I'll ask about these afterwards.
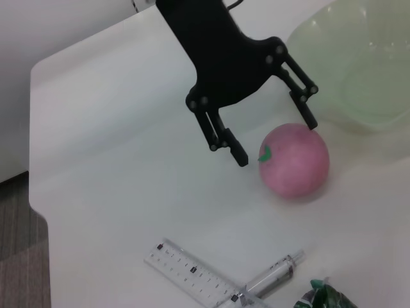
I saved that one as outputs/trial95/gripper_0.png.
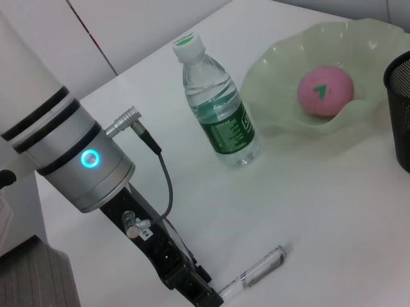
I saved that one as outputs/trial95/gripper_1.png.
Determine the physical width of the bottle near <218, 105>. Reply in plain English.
Somewhere near 5.9 centimetres.
